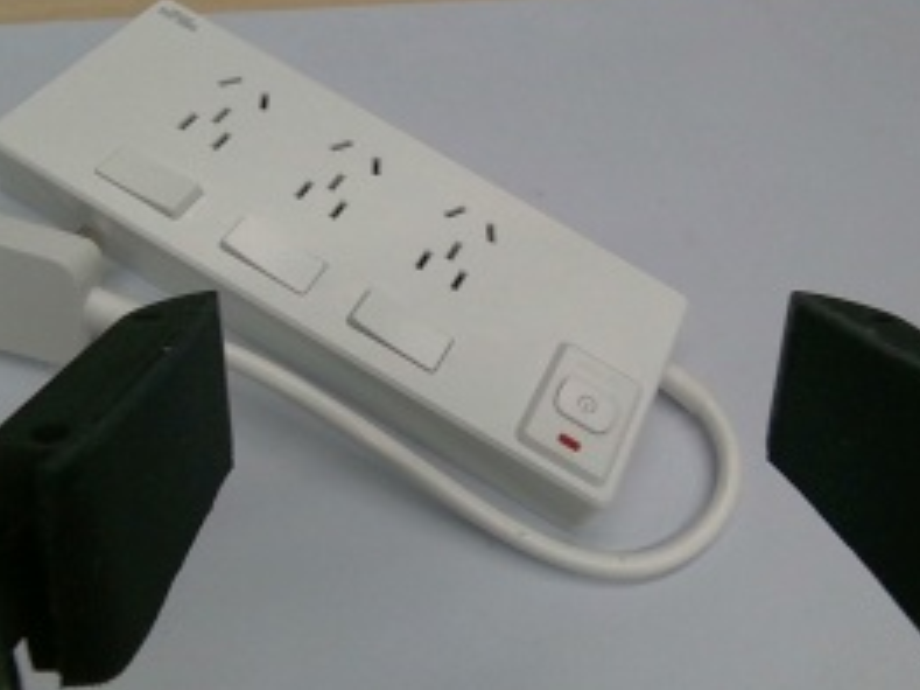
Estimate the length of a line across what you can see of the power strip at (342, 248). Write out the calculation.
Real span ≈ 21.2 cm
Endpoints: (56, 82), (643, 422)
Apparent span = √((643 - 56)² + (422 - 82)²) = 678 px
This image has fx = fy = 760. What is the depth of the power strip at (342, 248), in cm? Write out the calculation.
Distance from the camera = focal length × real span / apparent span = 760 × 21.2 / 678 = 23.8 cm
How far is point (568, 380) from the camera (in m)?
0.23
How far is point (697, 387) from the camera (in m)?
0.26
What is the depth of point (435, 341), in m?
0.22
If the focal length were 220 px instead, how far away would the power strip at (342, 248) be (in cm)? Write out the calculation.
Distance from the camera = focal length × real span / apparent span = 220 × 21.2 / 678 = 6.9 cm
